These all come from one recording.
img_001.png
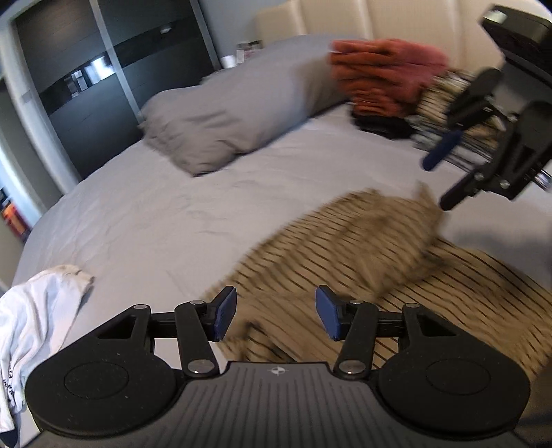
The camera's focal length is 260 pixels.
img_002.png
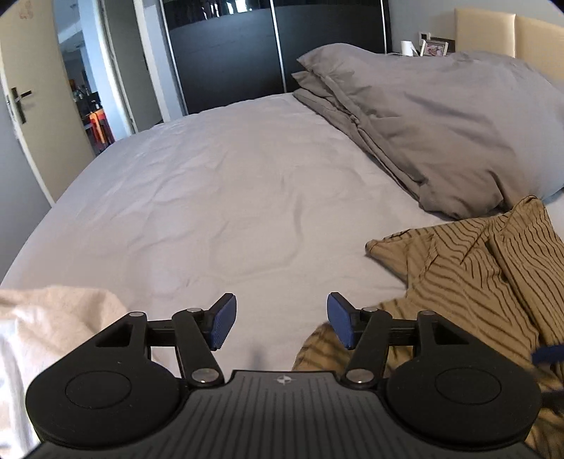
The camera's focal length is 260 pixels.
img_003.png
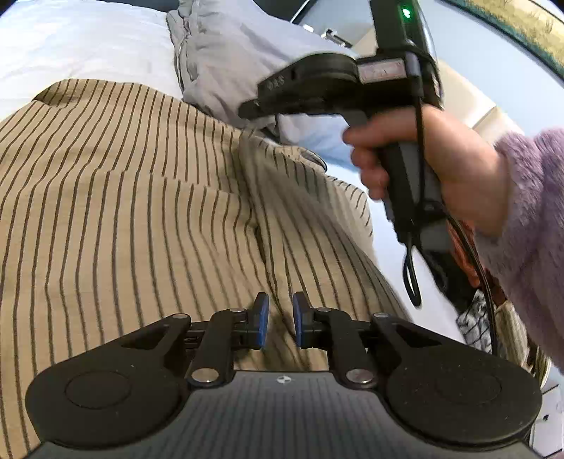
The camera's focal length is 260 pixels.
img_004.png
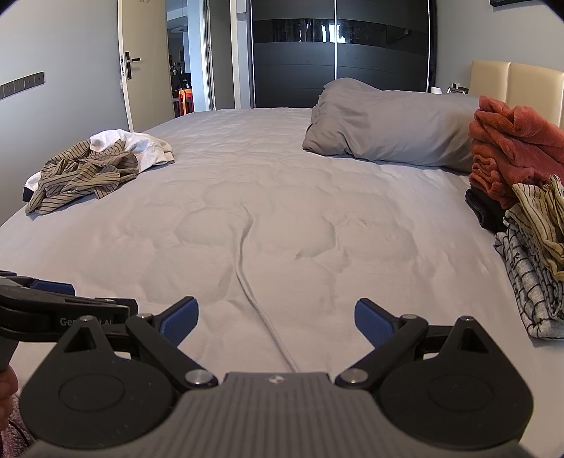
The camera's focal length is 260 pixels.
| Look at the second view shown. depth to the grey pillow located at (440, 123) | 37.1 centimeters |
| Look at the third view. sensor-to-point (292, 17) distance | 161.8 centimeters |
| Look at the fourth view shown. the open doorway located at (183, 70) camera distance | 331.5 centimeters |
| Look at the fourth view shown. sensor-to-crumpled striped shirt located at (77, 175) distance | 52.4 centimeters |
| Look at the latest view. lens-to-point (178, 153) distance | 77.3 centimeters |
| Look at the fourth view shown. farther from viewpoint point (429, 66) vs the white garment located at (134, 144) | Point (429, 66) |
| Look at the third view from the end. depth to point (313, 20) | 145.0 centimeters |
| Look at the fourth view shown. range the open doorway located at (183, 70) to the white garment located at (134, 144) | 372.2 centimeters |
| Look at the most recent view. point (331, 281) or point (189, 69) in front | Point (331, 281) |
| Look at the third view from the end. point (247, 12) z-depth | 134.7 centimeters |
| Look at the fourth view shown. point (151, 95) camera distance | 201.9 centimeters |
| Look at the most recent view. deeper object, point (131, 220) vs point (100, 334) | Point (131, 220) |
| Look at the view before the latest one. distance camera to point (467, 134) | 12.7 centimeters |
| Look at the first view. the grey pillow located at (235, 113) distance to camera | 68.4 centimeters |
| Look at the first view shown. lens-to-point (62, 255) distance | 59.0 centimeters |
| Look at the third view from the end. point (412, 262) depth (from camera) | 25.3 centimeters |
